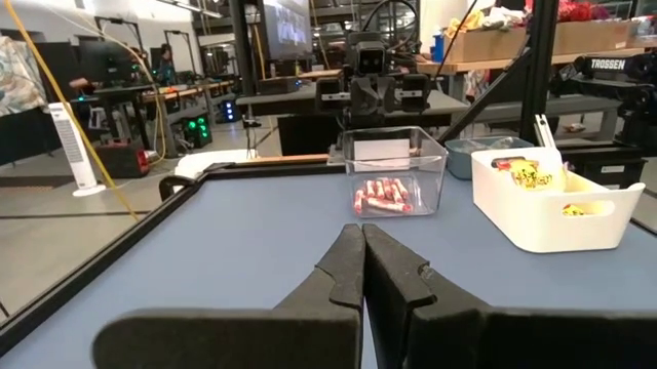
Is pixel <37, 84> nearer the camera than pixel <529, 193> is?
no
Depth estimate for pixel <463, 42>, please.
about 209 cm
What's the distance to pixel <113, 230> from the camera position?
about 257 cm
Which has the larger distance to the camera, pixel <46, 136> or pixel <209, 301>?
pixel <46, 136>
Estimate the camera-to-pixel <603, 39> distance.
about 227 cm
